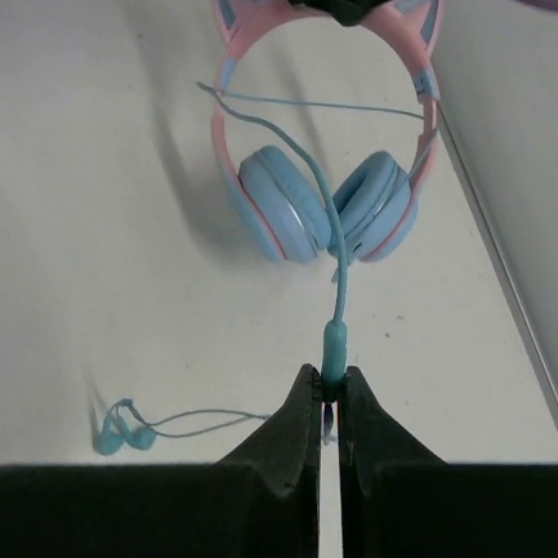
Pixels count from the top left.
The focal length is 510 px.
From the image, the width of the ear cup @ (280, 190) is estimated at 1.5 inches.
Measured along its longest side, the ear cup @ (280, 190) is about 3.2 inches.
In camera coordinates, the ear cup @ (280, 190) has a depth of 13.3 inches.
